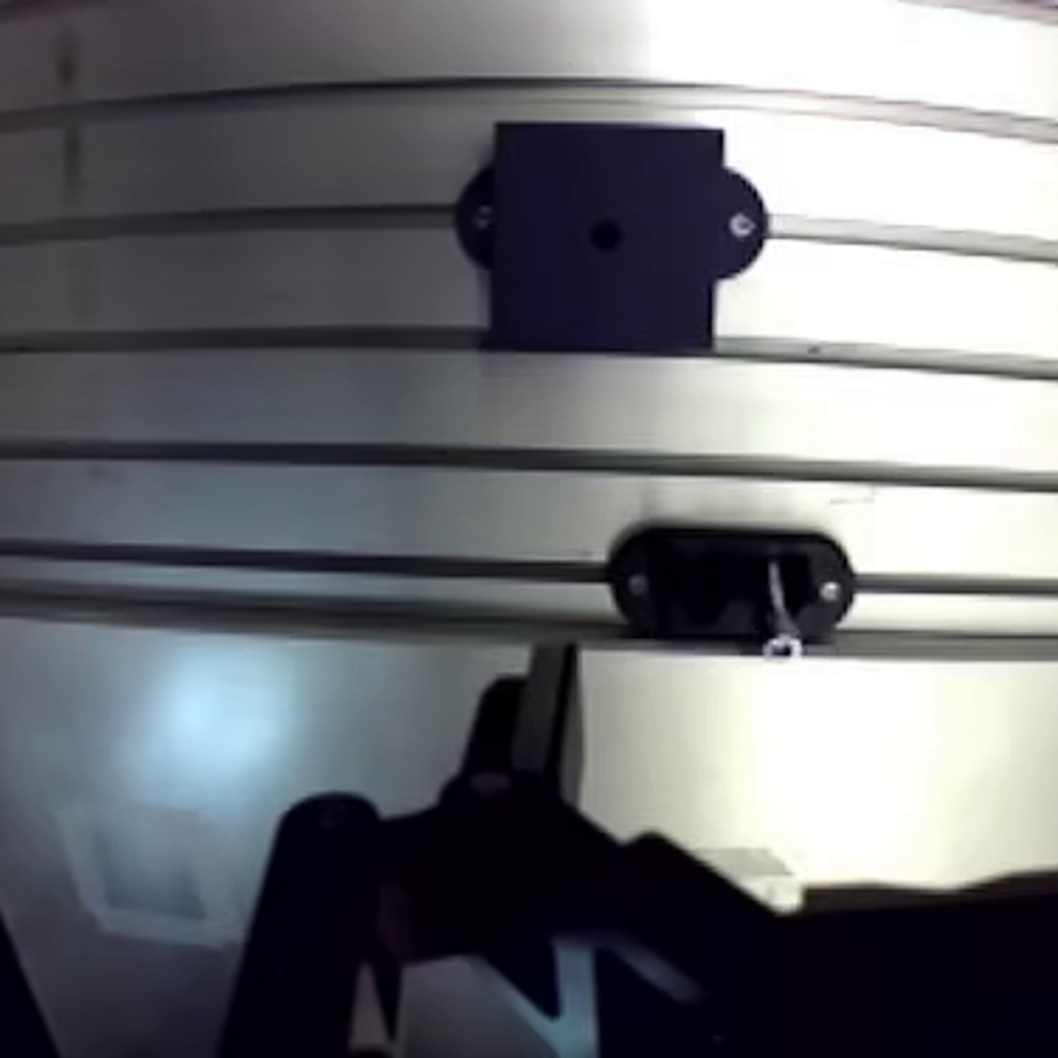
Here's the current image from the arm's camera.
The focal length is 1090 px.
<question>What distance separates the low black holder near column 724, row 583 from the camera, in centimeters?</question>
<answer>Close to 45.0 centimeters.</answer>
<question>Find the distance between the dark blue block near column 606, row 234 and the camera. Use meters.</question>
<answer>0.344 meters or so.</answer>
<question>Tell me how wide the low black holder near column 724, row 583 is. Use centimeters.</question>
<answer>My estimate is 4.8 centimeters.</answer>
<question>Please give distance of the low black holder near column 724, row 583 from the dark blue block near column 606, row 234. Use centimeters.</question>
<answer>Roughly 16.5 centimeters in a straight line.</answer>
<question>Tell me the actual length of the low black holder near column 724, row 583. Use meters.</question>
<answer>That's around 0.106 meters.</answer>
